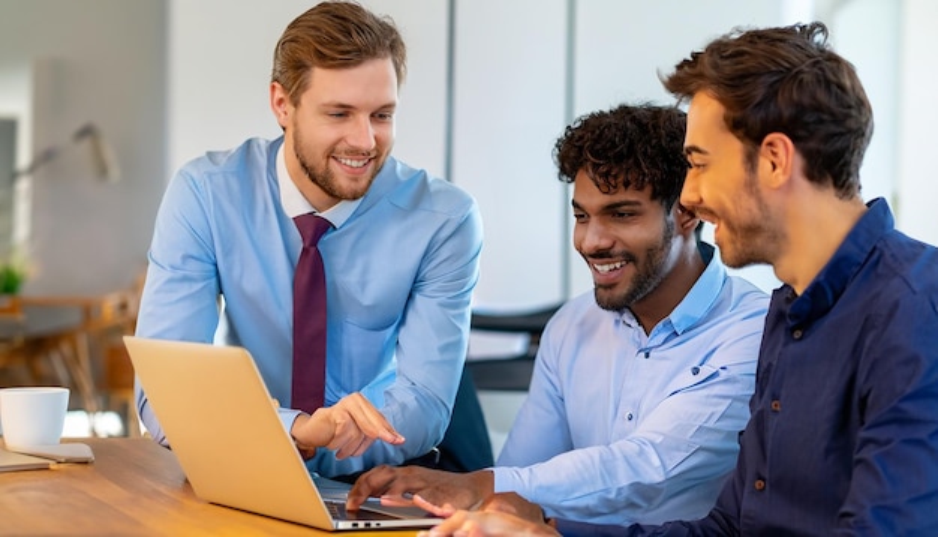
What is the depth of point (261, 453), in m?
2.544
